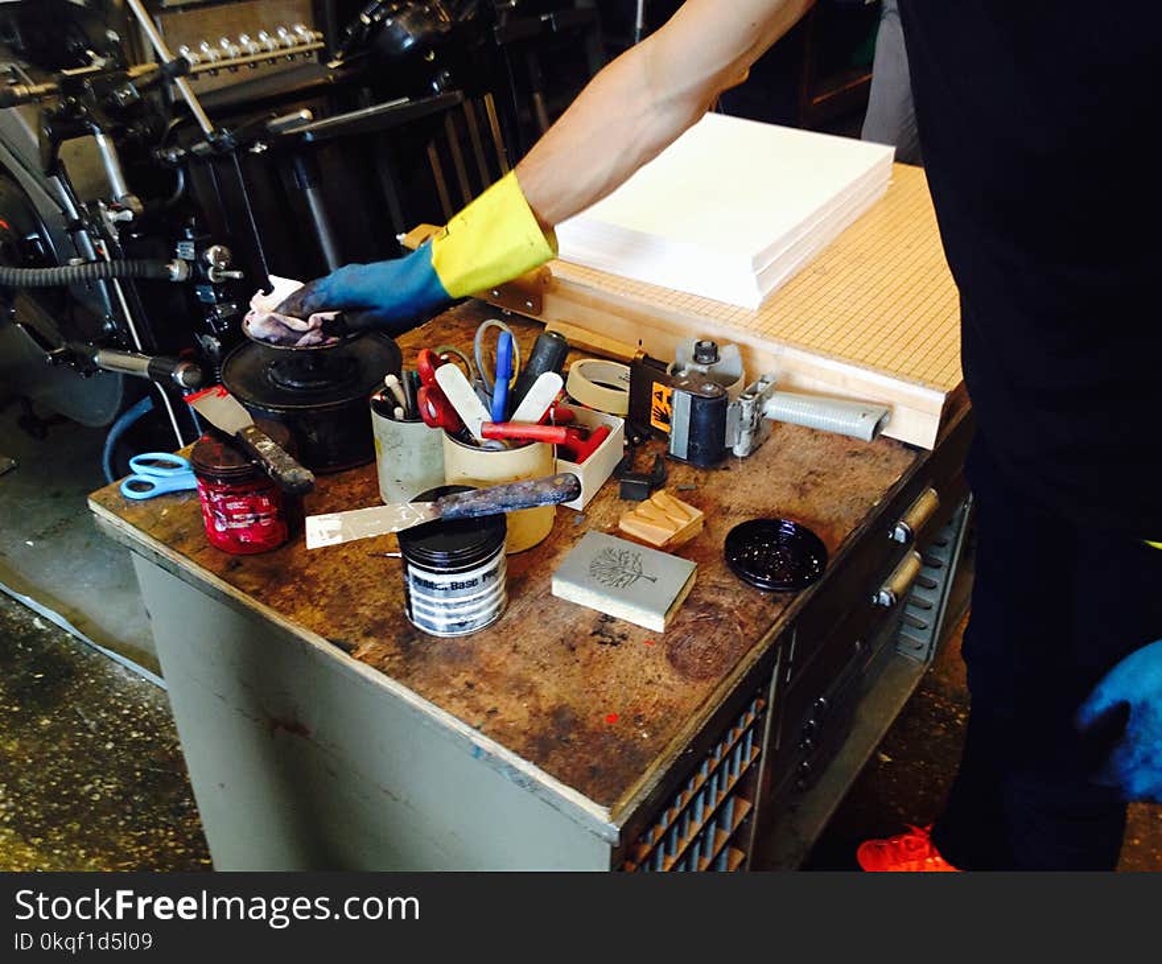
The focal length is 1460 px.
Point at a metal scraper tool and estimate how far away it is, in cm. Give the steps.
Location: (439, 509)
Endpoints: (307, 532), (579, 485)
Span in pixels = √((579 - 307)² + (532 - 485)²) = 276 px
Physical span ≈ 23.3 cm
Distance = focal length × physical span / span in pixels = 1460 × 23.3 / 276 = 123.3 cm
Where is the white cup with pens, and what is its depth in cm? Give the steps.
Location: (404, 443)
Endpoints: (392, 374), (412, 498)
Span in pixels = √((412 - 392)² + (498 - 374)²) = 126 px
Physical span ≈ 11.6 cm
Distance = focal length × physical span / span in pixels = 1460 × 11.6 / 126 = 134.4 cm
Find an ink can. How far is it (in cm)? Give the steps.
Location: (454, 571)
Endpoints: (453, 635), (454, 486)
Span in pixels = √((454 - 453)² + (635 - 486)²) = 149 px
Physical span ≈ 12.4 cm
Distance = focal length × physical span / span in pixels = 1460 × 12.4 / 149 = 121.5 cm
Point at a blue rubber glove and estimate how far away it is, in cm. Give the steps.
Location: (436, 267)
Endpoints: (280, 312), (539, 225)
Span in pixels = √((539 - 280)² + (312 - 225)²) = 273 px
Physical span ≈ 28.0 cm
Distance = focal length × physical span / span in pixels = 1460 × 28.0 / 273 = 149.7 cm
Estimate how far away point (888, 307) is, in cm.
161.5
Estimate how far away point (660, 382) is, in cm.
144.7
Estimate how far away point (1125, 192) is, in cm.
114.6
